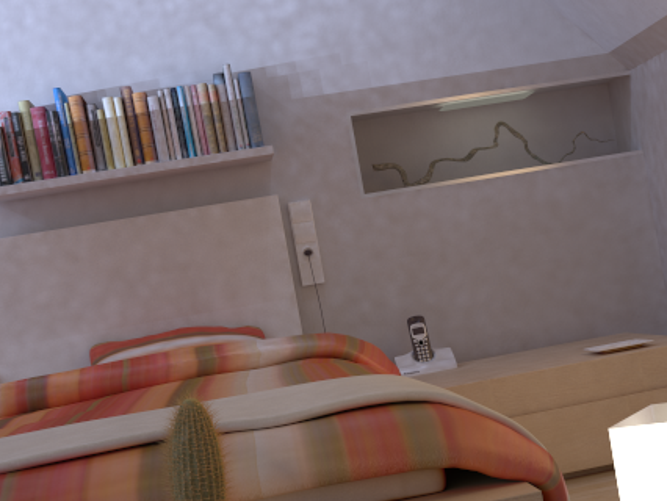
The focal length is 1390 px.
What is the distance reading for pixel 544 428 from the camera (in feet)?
12.8

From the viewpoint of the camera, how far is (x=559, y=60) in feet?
16.1

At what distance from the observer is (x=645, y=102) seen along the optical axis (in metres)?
4.80

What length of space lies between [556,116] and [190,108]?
56.1 inches

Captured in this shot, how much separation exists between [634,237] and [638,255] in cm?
7

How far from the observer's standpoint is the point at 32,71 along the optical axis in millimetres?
4763

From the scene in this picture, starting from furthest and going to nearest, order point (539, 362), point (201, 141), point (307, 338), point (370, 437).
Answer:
point (201, 141) → point (539, 362) → point (307, 338) → point (370, 437)

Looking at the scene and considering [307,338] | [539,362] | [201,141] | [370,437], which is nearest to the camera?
[370,437]

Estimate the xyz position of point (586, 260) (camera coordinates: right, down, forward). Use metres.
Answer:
(0.90, 0.03, 4.88)

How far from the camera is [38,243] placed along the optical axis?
183 inches

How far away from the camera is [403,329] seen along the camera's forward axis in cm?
483

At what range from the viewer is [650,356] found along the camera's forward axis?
393 centimetres

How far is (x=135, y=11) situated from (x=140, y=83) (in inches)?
9.4

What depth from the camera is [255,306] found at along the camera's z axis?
469cm

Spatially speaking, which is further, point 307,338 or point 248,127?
point 248,127

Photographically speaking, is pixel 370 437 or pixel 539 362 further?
pixel 539 362

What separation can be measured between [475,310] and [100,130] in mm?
1387

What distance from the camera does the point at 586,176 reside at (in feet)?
16.1

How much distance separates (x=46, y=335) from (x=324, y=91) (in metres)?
1.24

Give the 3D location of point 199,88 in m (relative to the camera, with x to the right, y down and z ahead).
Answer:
(-0.42, -0.52, 4.60)

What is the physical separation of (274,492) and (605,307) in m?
3.21

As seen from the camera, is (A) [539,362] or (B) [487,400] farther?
(A) [539,362]

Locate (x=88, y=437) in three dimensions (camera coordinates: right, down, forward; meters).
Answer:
(-0.35, 0.27, 2.06)
